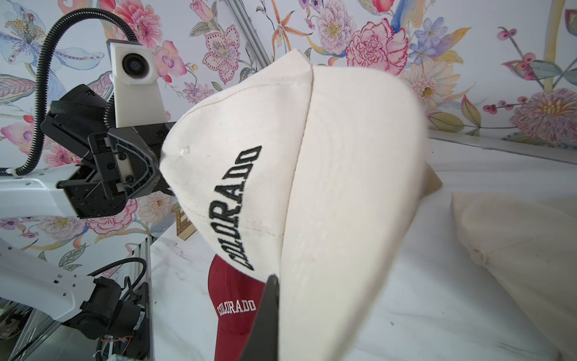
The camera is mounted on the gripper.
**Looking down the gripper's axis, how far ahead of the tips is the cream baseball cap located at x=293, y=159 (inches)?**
Approximately 1.2 in.

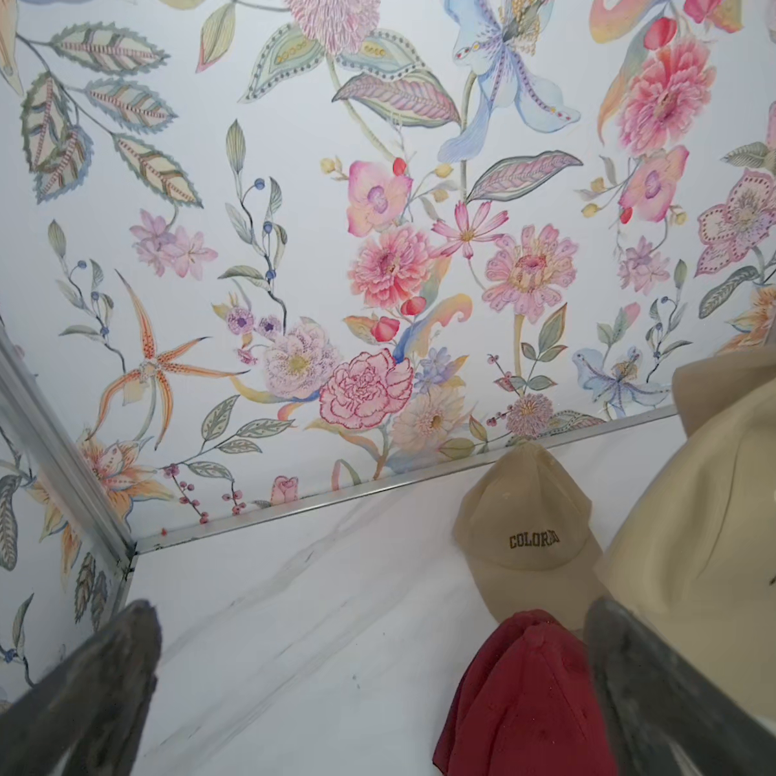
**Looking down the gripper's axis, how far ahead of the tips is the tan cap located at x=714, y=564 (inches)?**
Approximately 4.6 in.

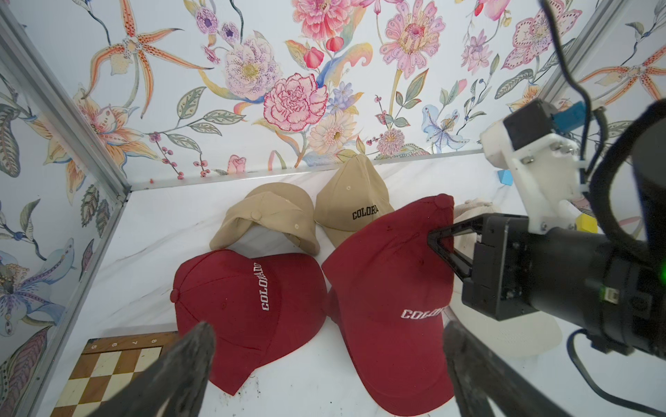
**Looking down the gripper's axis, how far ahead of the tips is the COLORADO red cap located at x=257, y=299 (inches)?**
Approximately 7.1 in.

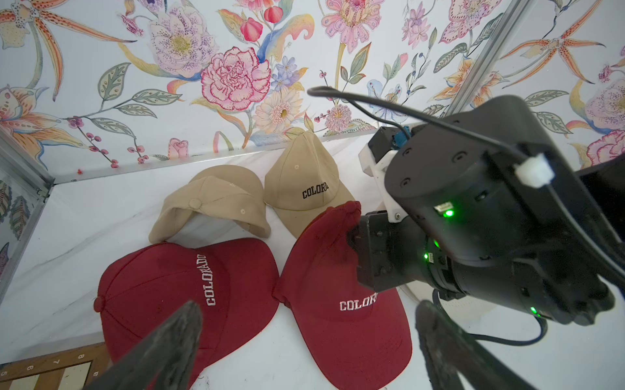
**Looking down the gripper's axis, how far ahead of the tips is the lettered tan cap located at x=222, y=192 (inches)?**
Approximately 10.0 in.

